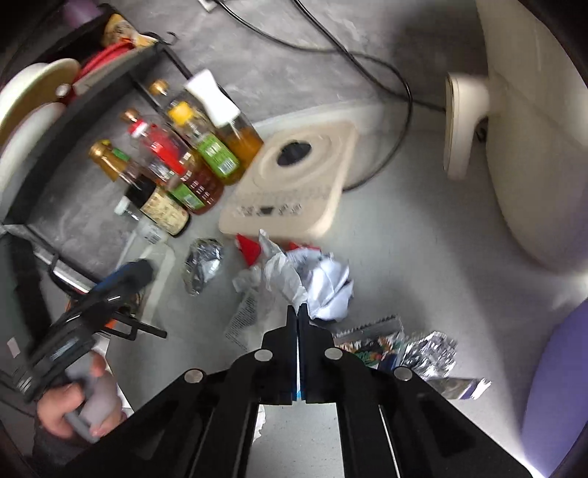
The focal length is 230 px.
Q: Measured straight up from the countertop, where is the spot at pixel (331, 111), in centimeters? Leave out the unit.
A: 4.3
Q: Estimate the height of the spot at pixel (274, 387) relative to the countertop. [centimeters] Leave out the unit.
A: 12.5
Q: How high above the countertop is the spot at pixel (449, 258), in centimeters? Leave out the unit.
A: 0.0
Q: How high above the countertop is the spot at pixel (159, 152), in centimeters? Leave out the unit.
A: 14.5
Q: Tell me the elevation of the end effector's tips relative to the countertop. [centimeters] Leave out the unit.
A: 8.1
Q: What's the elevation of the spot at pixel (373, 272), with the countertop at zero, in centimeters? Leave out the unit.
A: 0.0
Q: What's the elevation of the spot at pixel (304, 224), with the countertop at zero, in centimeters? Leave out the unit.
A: 2.7
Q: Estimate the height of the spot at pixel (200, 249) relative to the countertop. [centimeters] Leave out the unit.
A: 4.1
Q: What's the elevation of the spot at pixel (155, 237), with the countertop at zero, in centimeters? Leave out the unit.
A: 2.7
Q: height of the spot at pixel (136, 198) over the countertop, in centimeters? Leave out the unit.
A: 11.8
